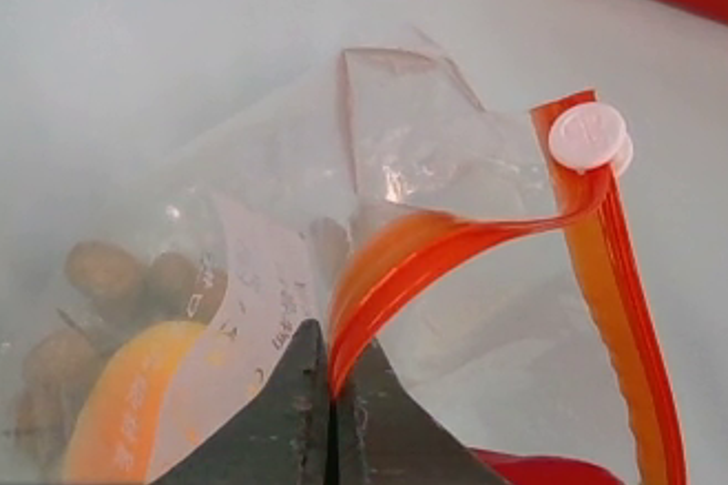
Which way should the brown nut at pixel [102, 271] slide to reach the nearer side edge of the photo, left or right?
left
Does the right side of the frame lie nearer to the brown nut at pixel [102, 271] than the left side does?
no
